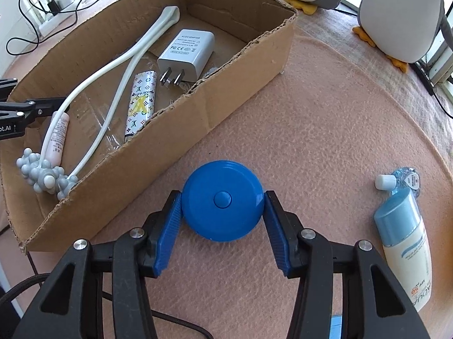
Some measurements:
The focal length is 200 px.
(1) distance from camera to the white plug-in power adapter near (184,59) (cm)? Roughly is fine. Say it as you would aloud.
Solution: Fourteen centimetres.
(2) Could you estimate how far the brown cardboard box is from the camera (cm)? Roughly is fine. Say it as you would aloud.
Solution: Seventeen centimetres.
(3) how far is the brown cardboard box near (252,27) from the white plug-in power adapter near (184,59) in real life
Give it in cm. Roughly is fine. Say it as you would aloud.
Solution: Eight centimetres.
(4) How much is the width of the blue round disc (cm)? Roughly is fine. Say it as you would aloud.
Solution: Five centimetres.
